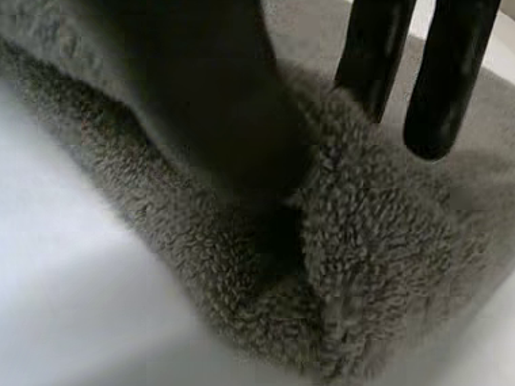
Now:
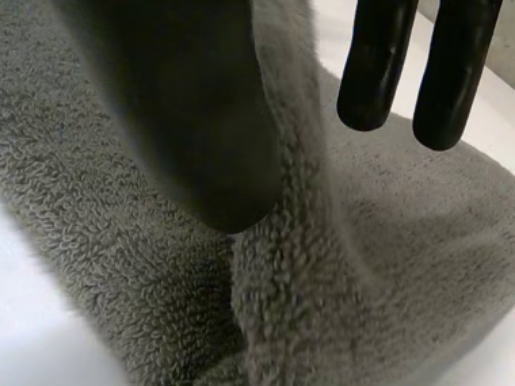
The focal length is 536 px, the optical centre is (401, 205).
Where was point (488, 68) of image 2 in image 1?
[507, 16]
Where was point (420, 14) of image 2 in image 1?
out of view
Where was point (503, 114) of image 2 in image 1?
out of view
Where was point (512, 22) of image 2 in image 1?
out of view
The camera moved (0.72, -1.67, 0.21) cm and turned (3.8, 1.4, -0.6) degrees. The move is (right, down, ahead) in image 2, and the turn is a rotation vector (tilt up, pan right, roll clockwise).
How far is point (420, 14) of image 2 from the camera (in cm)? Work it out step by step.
In image 1: out of view, so can't triangulate
Depth by eye ~ 78.0 cm
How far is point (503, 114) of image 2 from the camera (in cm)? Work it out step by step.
In image 1: out of view, so can't triangulate
Depth by eye ~ 59.7 cm
